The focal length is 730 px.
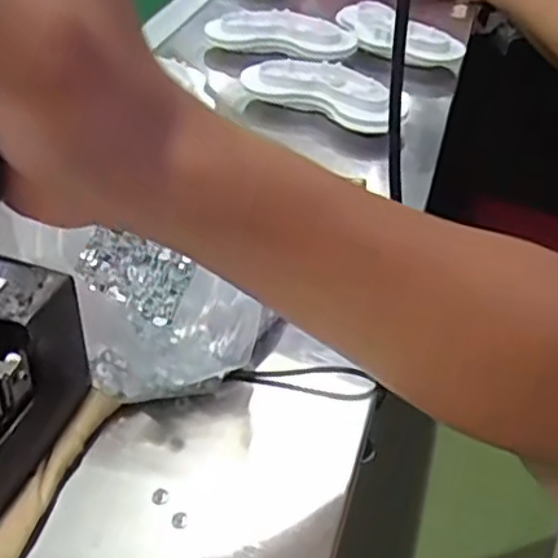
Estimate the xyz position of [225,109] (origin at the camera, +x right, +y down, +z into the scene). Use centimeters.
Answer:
(-4.8, -15.5, 66.8)

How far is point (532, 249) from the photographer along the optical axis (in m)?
0.321

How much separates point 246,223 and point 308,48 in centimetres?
53.5

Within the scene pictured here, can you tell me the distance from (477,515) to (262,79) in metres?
0.431

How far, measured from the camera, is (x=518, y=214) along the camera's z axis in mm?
987

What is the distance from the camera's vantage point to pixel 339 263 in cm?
26.1

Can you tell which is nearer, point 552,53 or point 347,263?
point 347,263

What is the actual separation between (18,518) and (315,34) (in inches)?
22.17

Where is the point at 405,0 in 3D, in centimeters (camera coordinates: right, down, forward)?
(5.9, -12.9, 34.1)

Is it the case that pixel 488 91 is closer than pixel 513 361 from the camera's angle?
No

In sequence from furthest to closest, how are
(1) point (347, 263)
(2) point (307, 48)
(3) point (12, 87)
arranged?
1. (2) point (307, 48)
2. (1) point (347, 263)
3. (3) point (12, 87)

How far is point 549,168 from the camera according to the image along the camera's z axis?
4.676 feet

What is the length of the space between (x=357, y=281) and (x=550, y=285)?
0.317 feet

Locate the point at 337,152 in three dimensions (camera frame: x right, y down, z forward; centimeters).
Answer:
(5.1, -11.1, 64.2)

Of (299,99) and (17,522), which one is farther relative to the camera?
(299,99)

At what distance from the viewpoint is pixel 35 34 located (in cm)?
15.7

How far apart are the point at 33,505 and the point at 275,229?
0.593ft

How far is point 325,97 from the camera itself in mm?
628

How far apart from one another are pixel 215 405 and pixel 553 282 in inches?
7.39

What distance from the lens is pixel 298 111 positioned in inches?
25.48

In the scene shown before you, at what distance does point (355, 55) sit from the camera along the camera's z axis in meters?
0.736

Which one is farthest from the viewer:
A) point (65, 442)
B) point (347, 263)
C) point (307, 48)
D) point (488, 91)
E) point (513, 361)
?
point (488, 91)

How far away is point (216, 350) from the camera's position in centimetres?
38.3
